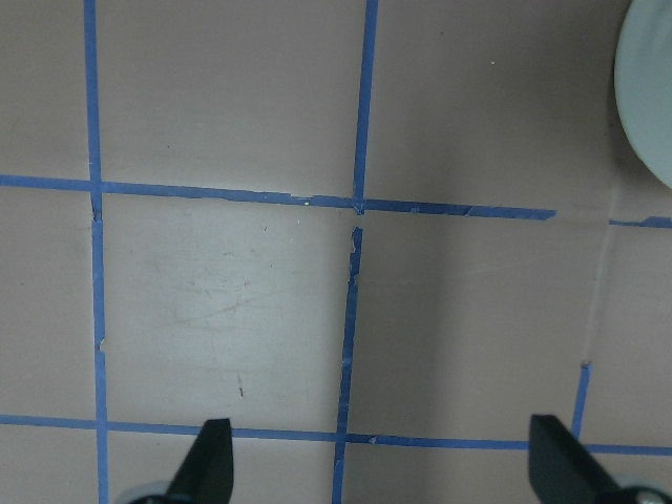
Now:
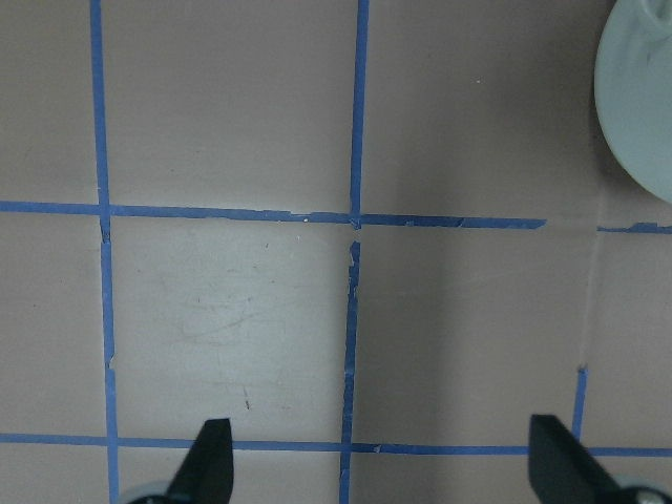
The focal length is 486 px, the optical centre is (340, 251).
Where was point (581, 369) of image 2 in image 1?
[584, 365]
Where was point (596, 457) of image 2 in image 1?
[596, 455]
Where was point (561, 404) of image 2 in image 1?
[562, 401]
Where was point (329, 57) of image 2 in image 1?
[336, 31]
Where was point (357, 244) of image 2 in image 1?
[359, 230]
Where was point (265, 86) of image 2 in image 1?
[267, 60]
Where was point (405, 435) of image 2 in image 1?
[402, 427]
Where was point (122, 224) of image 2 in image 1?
[114, 201]
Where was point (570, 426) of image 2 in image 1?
[570, 424]
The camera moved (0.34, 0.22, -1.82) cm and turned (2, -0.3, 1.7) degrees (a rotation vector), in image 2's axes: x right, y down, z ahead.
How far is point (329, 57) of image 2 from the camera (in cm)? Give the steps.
Match in image 1: (336, 31)
Lens distortion: small
Corrected for the turn = (336, 31) rotated by (-2, 0.3, -1.7) degrees = (332, 51)
Shift in y = 51 − 57 = -6 px, too small to triangulate
Estimated depth ≈ 44.1 cm
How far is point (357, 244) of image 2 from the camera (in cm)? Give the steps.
Match in image 1: (359, 230)
Lens distortion: small
Corrected for the turn = (359, 230) rotated by (-2, 0.3, -1.7) degrees = (361, 246)
Shift in x = 361 − 357 = 4 px, too small to triangulate
Estimated depth ≈ 47.0 cm
